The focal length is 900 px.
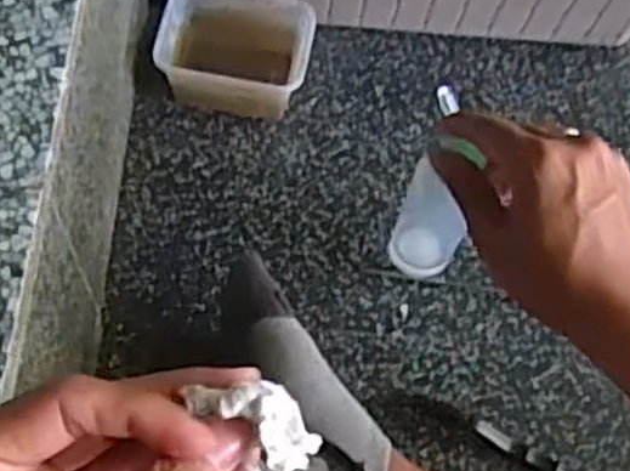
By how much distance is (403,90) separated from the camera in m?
0.70

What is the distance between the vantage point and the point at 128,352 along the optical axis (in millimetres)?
595

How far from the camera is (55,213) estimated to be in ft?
1.55

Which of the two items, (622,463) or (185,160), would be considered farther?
(185,160)

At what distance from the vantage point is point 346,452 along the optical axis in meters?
0.51

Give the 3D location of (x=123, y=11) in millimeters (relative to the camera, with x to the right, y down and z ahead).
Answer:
(-131, -153, 617)

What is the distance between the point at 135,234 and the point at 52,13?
18.3 cm

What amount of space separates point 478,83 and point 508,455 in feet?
0.95

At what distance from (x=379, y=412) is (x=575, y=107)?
0.29 metres

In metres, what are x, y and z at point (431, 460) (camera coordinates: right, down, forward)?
(0.075, 0.144, 0.581)

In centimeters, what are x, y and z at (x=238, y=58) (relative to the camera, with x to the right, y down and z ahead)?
(-5.8, -13.3, 68.2)

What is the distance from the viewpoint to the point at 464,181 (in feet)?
1.62

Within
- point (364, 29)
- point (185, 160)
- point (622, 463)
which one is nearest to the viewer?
point (622, 463)

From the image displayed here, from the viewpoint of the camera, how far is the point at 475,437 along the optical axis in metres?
0.58

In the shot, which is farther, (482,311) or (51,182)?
(482,311)

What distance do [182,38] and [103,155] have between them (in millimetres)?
132

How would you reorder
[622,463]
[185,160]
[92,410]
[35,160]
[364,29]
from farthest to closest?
[364,29] > [185,160] > [622,463] > [35,160] > [92,410]

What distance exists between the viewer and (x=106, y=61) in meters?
0.58

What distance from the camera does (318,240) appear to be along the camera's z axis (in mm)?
639

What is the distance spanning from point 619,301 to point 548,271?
0.119 ft

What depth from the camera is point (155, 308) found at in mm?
608

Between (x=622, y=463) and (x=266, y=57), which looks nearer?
(x=622, y=463)

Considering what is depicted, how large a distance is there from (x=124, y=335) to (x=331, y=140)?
8.31 inches
